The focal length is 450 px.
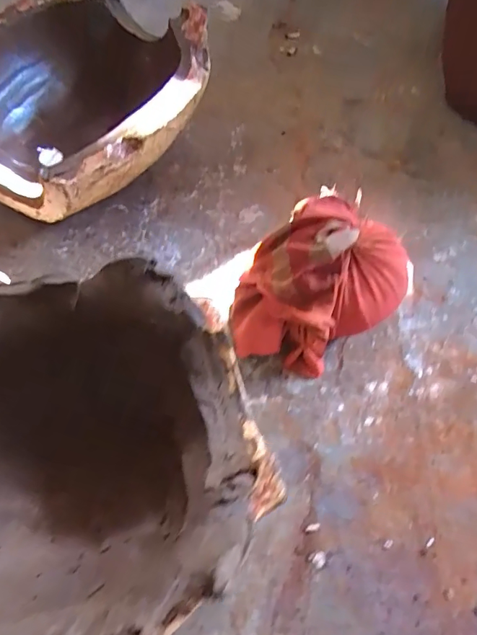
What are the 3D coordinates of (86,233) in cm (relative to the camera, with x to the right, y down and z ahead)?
(-20.8, -11.5, 61.1)

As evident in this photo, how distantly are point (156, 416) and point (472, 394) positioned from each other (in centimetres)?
36.9

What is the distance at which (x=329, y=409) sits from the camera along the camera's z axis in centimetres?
51.3

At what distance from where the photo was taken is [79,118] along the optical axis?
673 mm

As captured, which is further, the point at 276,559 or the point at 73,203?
the point at 73,203

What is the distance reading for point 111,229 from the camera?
0.623m

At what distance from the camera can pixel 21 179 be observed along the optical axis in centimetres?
57.4

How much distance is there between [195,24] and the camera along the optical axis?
61.0 cm

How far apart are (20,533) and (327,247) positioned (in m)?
0.401

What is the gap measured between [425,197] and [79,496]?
60.5 centimetres

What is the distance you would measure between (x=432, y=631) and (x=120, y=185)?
57.9cm

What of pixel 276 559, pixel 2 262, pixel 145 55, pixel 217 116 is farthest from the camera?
pixel 217 116

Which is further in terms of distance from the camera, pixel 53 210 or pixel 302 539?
pixel 53 210

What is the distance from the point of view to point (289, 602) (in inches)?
16.38

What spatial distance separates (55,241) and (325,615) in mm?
538

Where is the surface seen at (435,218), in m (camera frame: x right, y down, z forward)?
(0.284, -0.144, 0.655)

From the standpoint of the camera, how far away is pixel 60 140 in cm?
64.8

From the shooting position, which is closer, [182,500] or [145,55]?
[182,500]

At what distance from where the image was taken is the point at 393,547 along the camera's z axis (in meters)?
0.442

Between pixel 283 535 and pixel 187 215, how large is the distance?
43.2 centimetres

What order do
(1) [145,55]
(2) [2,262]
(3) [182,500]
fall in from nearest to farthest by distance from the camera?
(3) [182,500] → (2) [2,262] → (1) [145,55]

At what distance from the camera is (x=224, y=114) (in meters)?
0.790

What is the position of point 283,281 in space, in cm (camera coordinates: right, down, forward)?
(5.1, -4.1, 50.5)
